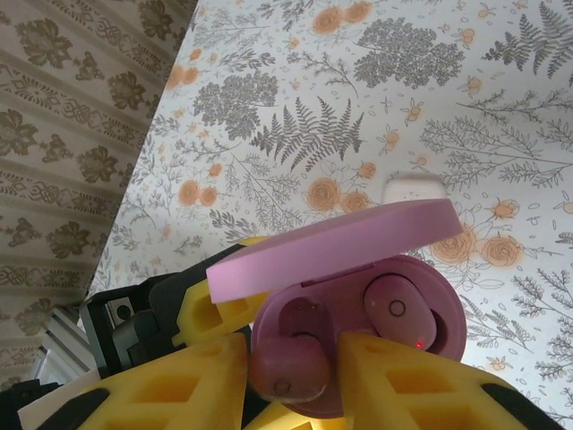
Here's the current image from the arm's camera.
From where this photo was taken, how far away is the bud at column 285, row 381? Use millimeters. That's 86 millimeters.
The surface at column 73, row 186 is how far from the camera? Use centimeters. Depth: 59.1 centimeters.
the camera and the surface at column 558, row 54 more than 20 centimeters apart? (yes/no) Yes
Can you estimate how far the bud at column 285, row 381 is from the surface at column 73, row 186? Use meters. About 0.630 meters apart.
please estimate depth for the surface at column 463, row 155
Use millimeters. The surface at column 463, row 155 sits about 346 millimeters away.
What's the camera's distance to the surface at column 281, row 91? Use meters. 0.473 meters, roughly.
